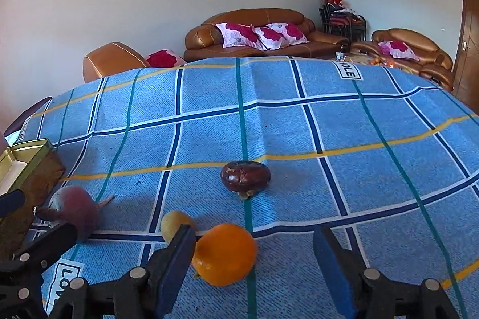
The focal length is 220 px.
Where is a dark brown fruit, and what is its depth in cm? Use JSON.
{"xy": [243, 177], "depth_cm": 16.7}
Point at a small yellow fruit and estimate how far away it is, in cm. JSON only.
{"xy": [170, 223], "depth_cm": 14.4}
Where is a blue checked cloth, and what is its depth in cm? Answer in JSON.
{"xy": [372, 152], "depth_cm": 20.3}
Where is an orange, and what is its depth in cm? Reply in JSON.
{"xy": [225, 254], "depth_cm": 11.5}
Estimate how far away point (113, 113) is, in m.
0.265
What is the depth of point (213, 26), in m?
2.024
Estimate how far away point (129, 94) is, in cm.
26.9
